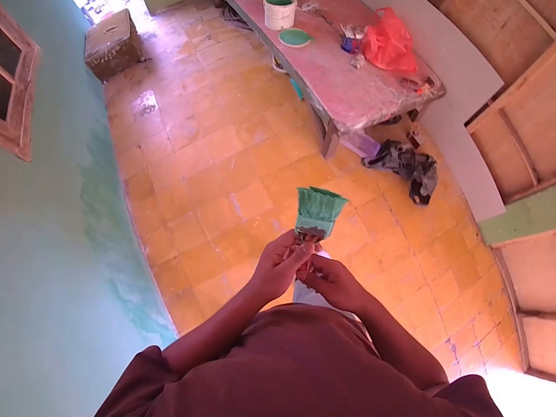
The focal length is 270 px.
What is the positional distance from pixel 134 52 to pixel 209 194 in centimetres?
136.1

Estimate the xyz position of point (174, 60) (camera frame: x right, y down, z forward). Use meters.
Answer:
(-0.819, -1.196, 1.836)

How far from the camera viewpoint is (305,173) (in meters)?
1.542

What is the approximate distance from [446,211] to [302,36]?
1390 mm

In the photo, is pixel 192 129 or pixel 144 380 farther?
pixel 192 129

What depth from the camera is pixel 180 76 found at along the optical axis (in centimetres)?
178.0

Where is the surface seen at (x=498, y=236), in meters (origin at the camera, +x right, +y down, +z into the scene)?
(1.407, 0.154, 1.308)

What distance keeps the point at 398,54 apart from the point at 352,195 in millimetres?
886

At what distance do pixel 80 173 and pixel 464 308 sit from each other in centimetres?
234.5

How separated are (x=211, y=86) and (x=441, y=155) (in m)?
1.680

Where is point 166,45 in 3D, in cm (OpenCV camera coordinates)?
(-95.0, -141.9, 190.6)

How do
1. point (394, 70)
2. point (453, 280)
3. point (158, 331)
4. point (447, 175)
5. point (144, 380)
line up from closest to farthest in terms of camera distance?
point (144, 380) < point (158, 331) < point (394, 70) < point (453, 280) < point (447, 175)

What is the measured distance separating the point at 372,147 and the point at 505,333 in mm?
1690

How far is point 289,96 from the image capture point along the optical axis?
5.595 ft

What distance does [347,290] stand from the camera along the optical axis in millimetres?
408

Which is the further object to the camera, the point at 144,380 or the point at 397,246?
the point at 397,246

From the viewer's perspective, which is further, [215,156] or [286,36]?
[215,156]

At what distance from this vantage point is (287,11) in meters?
1.213

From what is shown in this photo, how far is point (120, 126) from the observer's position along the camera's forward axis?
5.570ft

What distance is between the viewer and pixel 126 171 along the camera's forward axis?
1612 mm

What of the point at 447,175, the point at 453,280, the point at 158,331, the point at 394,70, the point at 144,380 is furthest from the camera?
the point at 447,175

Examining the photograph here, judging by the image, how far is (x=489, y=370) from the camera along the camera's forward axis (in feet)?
4.034

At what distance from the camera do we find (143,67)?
1826 millimetres
